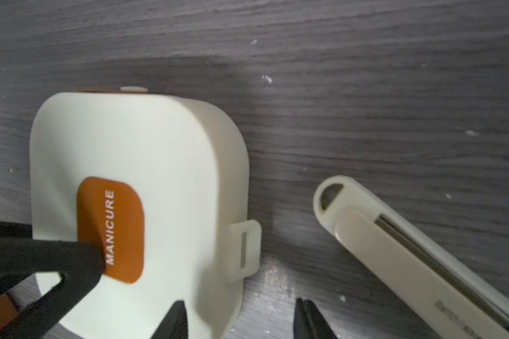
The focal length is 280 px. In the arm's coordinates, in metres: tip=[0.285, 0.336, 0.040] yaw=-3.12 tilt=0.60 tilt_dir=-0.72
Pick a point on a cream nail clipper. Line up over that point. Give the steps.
Cream nail clipper: pixel (426, 282)
Where the gripper would land: (283, 274)
Gap right in the image ≈ 0.051 m
Gap up in the image ≈ 0.013 m (as if seen from straight overhead; perspective puts the point's pixel below the landing spot)
Image right, in the arm's axes = (cos(yaw), sin(yaw)) = (cos(-3.12), sin(-3.12)) = (-1.000, -0.022)
Image up, in the arm's axes = (-sin(yaw), cos(yaw)) = (0.022, -1.000)
Move = gap right × image right + gap up × image up = 0.051 × (-1.000, -0.022) + 0.013 × (0.022, -1.000) = (-0.051, -0.014) m
Target = tip + move = (0.285, 0.336) + (-0.051, -0.014) = (0.234, 0.322) m
Length of the move = √((-0.051)² + (-0.014)²) = 0.053 m
Already lined up (within 0.02 m)? 0.053 ≥ 0.02, so no
